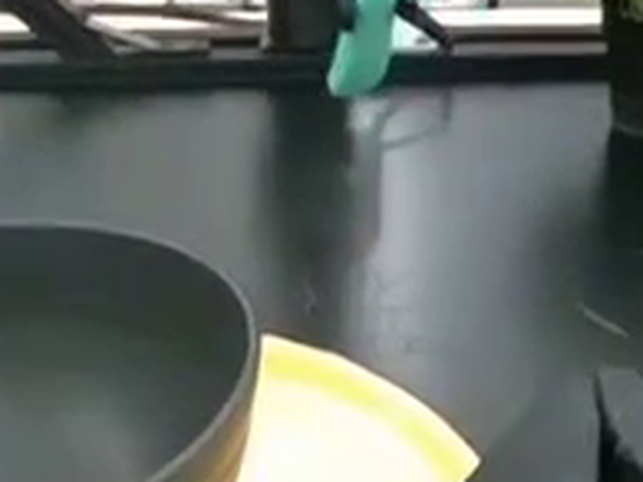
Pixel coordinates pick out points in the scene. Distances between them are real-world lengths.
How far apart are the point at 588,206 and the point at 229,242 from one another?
0.172 m

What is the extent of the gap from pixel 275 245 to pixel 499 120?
0.192 metres

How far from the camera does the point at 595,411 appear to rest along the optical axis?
3.59 inches

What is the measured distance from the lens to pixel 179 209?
0.519 meters

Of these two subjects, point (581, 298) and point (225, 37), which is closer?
point (581, 298)

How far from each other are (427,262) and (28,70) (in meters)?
0.331

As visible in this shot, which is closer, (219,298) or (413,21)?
(219,298)

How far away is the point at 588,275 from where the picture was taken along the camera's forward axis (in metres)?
0.449

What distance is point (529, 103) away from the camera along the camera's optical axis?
2.077ft

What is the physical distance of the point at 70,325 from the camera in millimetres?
329

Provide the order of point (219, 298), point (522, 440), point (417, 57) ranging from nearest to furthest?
1. point (522, 440)
2. point (219, 298)
3. point (417, 57)

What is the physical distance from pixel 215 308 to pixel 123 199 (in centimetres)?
25.1

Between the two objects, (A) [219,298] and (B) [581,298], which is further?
(B) [581,298]

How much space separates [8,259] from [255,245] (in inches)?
6.58

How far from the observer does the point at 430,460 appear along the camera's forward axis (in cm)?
31.7

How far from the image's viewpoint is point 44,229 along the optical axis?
32.8 centimetres

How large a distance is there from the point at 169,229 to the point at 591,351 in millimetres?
205

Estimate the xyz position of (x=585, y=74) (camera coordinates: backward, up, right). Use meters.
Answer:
(-0.679, 0.109, 0.173)

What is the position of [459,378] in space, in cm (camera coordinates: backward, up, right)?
(-38.6, -5.0, 5.1)

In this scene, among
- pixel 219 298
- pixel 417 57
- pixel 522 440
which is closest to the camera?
pixel 522 440

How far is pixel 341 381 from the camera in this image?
358mm

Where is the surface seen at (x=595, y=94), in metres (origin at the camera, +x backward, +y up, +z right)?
(-0.648, 0.092, 0.171)

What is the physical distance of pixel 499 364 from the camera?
391mm
